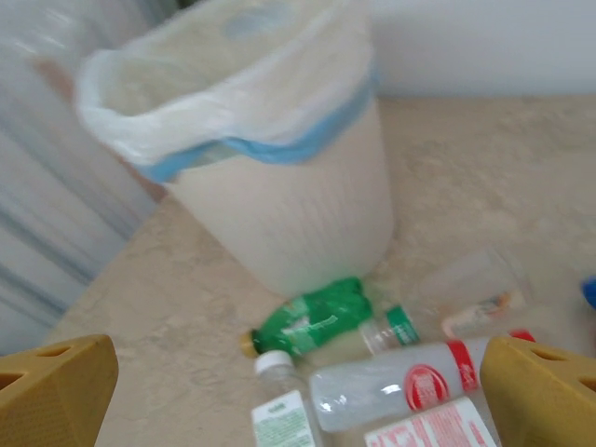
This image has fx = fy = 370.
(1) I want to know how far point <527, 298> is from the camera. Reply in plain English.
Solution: The camera is separated from point <527, 298> by 33 cm.
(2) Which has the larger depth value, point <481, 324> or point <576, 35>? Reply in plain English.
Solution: Between point <481, 324> and point <576, 35>, the greater distance from the camera belongs to point <576, 35>.
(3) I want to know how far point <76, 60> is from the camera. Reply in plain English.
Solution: The camera sees point <76, 60> at a depth of 64 cm.
